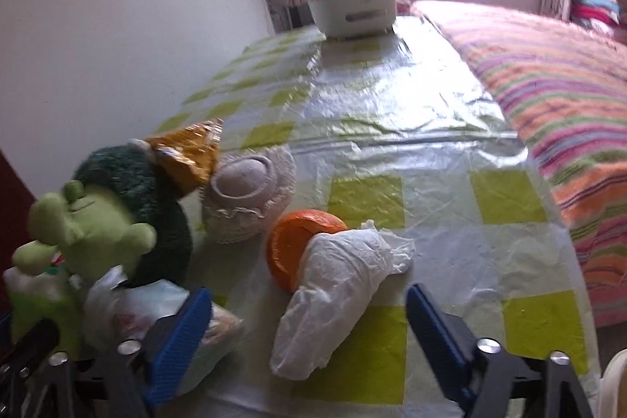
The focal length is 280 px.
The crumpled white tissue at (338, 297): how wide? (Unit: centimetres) 3.8 centimetres
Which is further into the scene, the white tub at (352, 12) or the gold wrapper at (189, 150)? the white tub
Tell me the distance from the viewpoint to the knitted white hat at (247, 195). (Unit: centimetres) 18.5 centimetres
